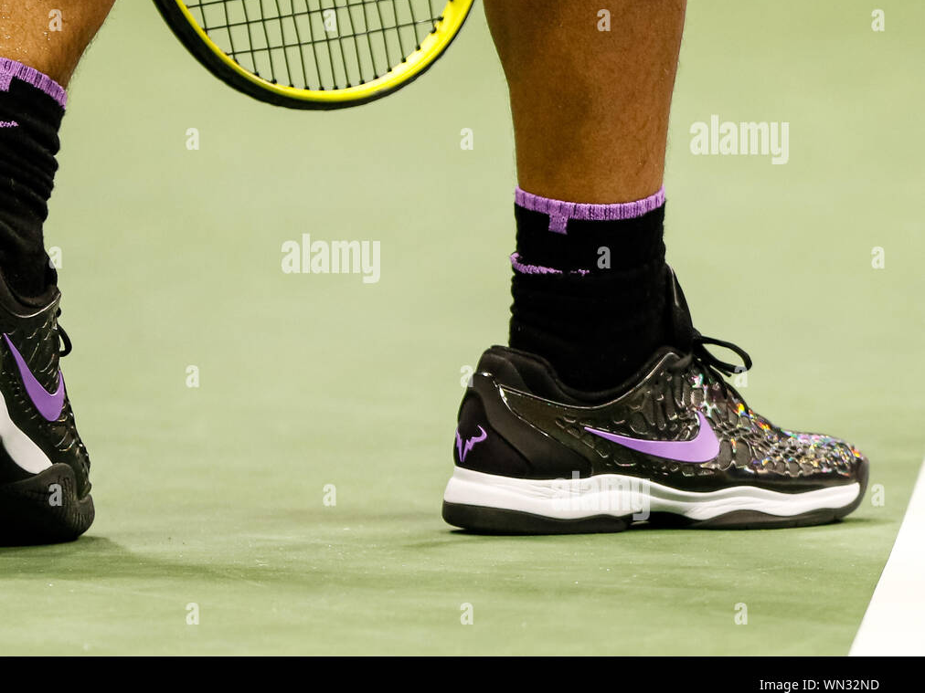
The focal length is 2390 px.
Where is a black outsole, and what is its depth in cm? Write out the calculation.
Pixel: (624, 523)
Edge pixels: (450, 523), (860, 501)
Apparent span = sqrt((860 - 450)**2 + (523 - 501)**2) = 411 px
Physical span ~ 29.4 cm
Distance from the camera = focal length * physical span / apparent span = 2390 * 29.4 / 411 = 171.0 cm
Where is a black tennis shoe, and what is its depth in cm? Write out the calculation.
Pixel: (639, 449)
Edge pixels: (453, 442), (866, 464)
Apparent span = sqrt((866 - 453)**2 + (464 - 442)**2) = 414 px
Physical span ~ 30.0 cm
Distance from the camera = focal length * physical span / apparent span = 2390 * 30.0 / 414 = 173.2 cm
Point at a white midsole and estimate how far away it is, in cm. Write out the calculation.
Pixel: (632, 497)
Edge pixels: (446, 493), (853, 500)
Apparent span = sqrt((853 - 446)**2 + (500 - 493)**2) = 407 px
Physical span ~ 29.2 cm
Distance from the camera = focal length * physical span / apparent span = 2390 * 29.2 / 407 = 171.5 cm
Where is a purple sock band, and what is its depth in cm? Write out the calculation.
Pixel: (587, 211)
Edge pixels: (517, 205), (664, 203)
Apparent span = sqrt((664 - 517)**2 + (205 - 203)**2) = 147 px
Physical span ~ 10.5 cm
Distance from the camera = focal length * physical span / apparent span = 2390 * 10.5 / 147 = 170.7 cm
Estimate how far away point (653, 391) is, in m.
1.746
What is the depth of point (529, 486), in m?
1.699
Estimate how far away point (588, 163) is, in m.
1.700
